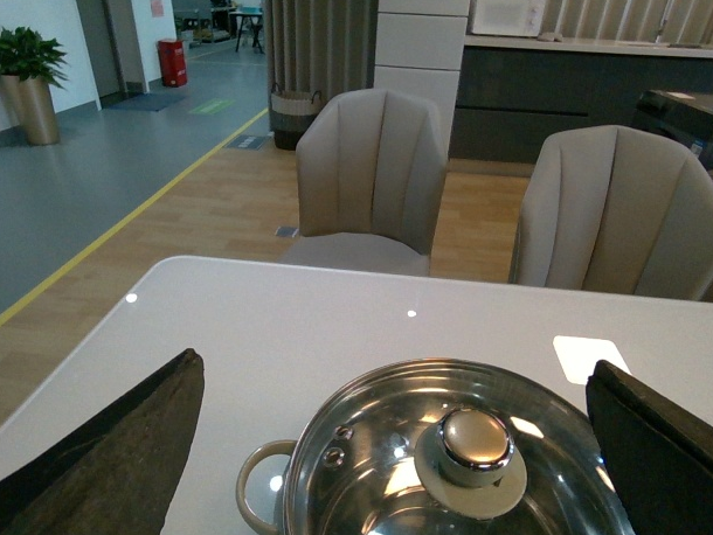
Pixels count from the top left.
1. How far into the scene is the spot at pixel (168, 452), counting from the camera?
3.3in
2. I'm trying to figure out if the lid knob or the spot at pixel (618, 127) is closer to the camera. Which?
the lid knob
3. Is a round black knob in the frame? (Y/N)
N
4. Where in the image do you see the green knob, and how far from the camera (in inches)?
I can't answer that: there isn't a green knob in the photo.
